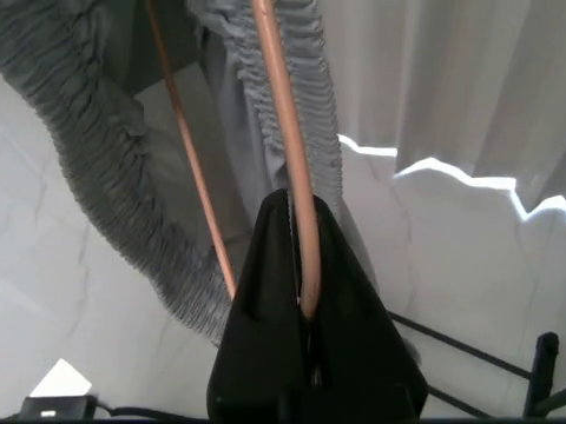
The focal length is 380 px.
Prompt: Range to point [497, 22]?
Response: 3.2 ft

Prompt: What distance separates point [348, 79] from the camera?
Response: 4.4 ft

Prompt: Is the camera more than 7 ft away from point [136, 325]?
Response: No

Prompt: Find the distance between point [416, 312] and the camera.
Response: 3.7 ft

